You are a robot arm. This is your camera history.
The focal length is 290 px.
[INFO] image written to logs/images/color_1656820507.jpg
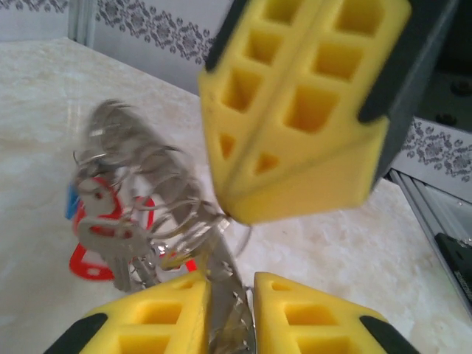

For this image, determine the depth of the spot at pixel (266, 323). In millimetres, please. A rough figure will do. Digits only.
65
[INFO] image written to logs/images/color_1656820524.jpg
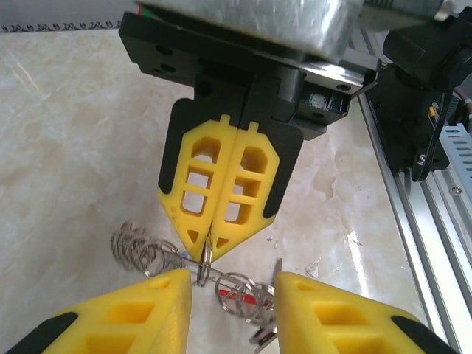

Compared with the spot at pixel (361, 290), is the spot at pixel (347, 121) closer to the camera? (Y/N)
N
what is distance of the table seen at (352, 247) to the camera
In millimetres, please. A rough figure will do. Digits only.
313
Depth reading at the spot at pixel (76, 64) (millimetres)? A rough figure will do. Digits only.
505
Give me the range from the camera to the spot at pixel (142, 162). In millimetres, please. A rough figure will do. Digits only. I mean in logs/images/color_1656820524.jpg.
387
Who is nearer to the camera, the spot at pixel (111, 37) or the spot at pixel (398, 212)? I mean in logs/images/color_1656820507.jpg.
spot at pixel (398, 212)
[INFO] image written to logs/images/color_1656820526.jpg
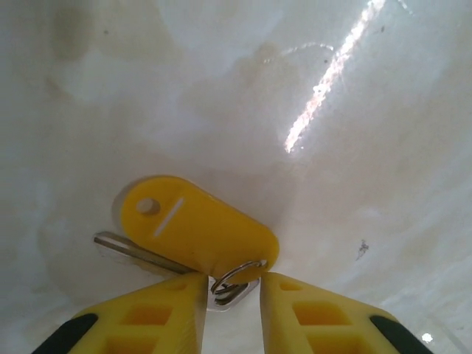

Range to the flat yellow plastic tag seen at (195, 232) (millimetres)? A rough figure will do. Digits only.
81
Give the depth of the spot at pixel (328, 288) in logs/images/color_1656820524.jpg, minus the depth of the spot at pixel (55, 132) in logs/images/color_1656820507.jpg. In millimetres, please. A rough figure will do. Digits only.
-231
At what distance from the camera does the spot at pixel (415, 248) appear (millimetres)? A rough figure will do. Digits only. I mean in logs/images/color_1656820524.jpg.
309
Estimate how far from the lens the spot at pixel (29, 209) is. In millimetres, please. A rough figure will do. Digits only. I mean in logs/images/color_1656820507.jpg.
219
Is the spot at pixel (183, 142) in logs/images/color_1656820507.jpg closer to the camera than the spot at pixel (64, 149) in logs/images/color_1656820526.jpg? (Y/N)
N
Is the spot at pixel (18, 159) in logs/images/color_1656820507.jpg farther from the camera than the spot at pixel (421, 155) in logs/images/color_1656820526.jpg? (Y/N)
Y
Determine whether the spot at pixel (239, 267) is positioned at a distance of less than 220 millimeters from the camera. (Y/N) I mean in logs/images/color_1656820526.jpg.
Y
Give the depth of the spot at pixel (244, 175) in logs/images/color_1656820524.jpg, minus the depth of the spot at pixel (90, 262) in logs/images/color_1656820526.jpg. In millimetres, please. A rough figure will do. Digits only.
34
